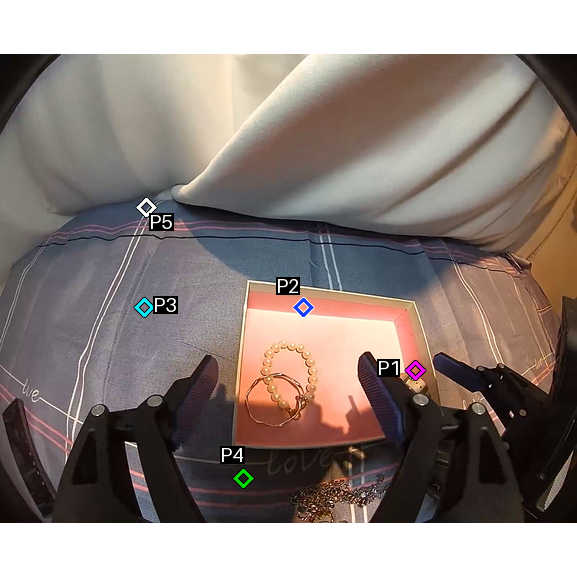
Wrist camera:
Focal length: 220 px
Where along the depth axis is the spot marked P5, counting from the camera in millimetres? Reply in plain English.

326 mm.

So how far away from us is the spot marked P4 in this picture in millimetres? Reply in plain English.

Roughly 142 mm from the viewpoint.

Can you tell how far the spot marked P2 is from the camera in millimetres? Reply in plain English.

Close to 247 mm.

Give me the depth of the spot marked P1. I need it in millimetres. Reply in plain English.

About 218 mm.

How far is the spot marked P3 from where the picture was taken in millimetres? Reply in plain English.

The spot marked P3 sits about 229 mm away.

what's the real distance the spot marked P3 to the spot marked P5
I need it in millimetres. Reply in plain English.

223 mm

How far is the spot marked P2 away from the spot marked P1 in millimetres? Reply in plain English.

Somewhere around 155 mm.

